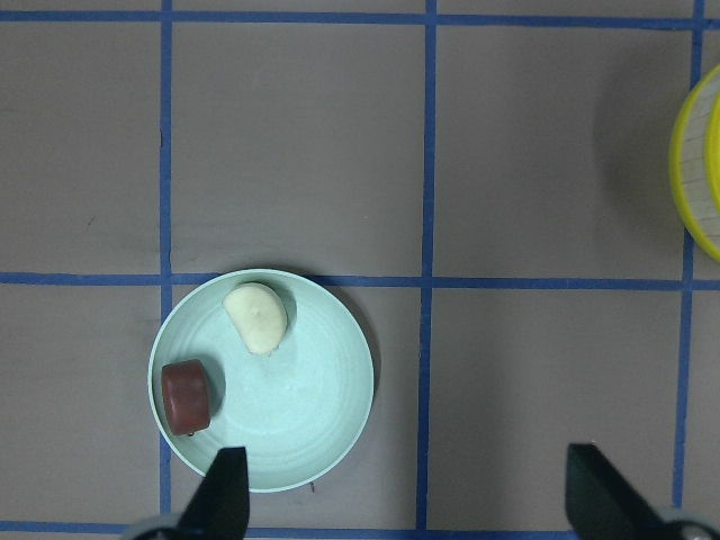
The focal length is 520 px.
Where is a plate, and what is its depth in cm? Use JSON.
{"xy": [294, 404], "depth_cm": 48.3}
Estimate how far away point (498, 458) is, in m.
0.49
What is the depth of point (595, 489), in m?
0.13
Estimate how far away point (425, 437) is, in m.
0.49
